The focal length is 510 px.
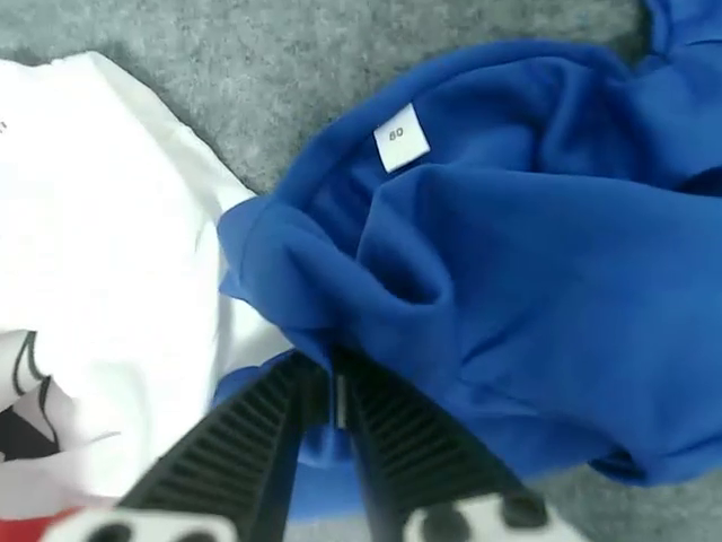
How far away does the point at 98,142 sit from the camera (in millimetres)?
154

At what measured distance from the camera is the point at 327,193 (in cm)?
15.3

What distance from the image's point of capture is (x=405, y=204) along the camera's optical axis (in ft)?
0.461

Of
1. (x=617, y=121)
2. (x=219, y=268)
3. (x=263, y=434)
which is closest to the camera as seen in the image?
(x=263, y=434)

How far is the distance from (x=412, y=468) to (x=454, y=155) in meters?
0.093

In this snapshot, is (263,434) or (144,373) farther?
(144,373)

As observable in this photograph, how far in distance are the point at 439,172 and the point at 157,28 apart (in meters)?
0.100

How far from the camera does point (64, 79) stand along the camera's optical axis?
15.4 cm

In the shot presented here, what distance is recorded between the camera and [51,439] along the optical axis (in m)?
0.173

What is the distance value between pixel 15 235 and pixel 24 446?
0.243 feet

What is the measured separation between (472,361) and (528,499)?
7.3 centimetres

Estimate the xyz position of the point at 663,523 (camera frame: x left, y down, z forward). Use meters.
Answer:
(-0.109, 0.090, 0.183)

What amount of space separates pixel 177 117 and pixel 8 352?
0.091m

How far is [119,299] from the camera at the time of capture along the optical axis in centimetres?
15.9

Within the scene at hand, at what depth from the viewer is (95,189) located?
15.5cm

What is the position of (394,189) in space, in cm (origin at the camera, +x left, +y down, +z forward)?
(-0.9, -2.3, 14.0)

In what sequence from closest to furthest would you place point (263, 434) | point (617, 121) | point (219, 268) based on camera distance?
point (263, 434) → point (617, 121) → point (219, 268)

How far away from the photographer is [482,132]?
0.149 meters

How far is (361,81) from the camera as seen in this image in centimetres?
16.0

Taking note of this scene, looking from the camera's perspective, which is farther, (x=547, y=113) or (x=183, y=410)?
(x=183, y=410)

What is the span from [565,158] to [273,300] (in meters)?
0.092

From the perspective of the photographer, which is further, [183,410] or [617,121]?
[183,410]

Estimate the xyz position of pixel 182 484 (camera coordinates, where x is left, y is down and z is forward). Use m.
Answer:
(0.029, 0.034, 0.084)
